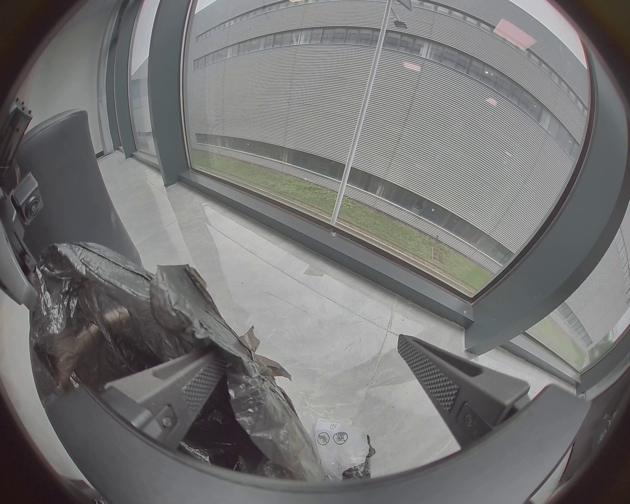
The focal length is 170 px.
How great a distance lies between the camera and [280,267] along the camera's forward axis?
46.4 centimetres

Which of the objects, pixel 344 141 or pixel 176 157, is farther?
pixel 176 157

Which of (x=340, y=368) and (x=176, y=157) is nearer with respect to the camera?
(x=340, y=368)

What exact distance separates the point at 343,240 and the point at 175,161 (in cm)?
92.1

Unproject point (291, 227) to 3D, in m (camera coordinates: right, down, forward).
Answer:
(-0.073, -0.079, 0.525)

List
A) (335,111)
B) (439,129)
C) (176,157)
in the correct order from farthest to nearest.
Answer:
(176,157)
(335,111)
(439,129)

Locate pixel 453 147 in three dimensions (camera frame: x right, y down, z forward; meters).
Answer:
(0.300, -0.229, 0.269)

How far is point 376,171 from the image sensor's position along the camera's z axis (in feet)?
1.28

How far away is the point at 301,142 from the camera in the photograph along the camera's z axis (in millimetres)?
437

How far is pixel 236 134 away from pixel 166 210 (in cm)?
42.0

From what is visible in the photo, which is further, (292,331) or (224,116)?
(224,116)

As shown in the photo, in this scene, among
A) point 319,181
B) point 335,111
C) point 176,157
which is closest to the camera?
point 335,111

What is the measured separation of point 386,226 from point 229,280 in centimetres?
45.0

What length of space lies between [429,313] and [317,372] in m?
0.36

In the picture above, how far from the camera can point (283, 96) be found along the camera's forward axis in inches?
14.59

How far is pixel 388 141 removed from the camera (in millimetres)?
333

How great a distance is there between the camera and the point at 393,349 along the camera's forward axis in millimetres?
348

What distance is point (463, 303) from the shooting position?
0.41m

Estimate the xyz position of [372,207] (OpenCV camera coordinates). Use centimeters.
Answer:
(15.8, -12.7, 44.9)

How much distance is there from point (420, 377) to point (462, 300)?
55.2cm

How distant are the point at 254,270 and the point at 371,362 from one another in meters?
0.36

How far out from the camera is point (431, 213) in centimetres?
37.7

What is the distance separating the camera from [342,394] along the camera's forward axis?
10.72 inches
